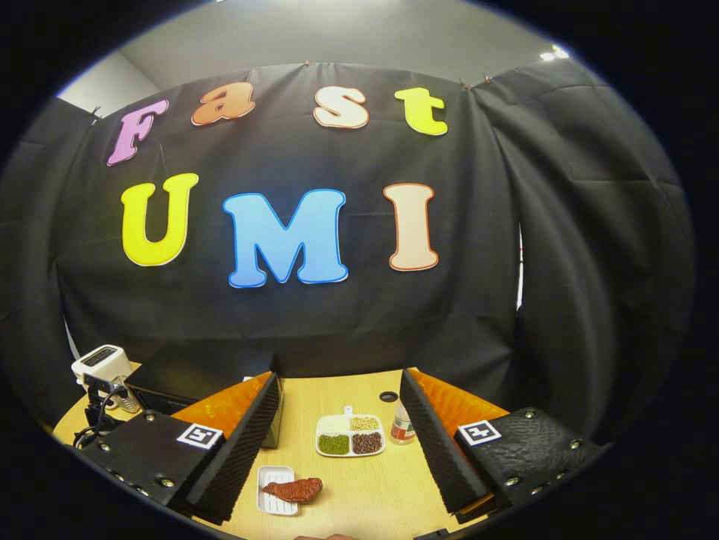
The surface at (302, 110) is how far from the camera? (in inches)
Around 24.1 inches.
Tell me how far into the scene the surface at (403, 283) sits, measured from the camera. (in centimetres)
Depth: 72.8 centimetres.
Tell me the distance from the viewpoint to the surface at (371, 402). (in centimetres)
About 57.1 centimetres from the camera.
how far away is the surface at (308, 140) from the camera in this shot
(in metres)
Approximately 0.628 metres.
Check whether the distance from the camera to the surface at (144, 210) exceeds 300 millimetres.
Yes.
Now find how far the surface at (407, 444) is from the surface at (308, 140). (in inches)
Straight line: 37.6 inches.
